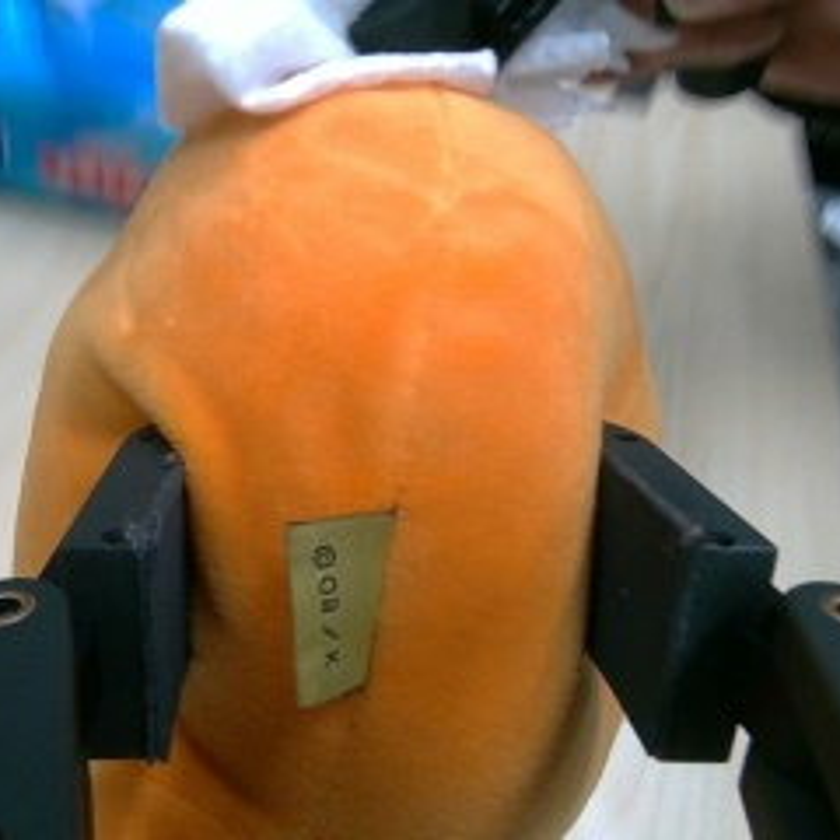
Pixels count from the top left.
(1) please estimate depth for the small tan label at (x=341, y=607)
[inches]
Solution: Around 3 in.
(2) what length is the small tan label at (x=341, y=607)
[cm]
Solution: Around 2 cm, longest side.
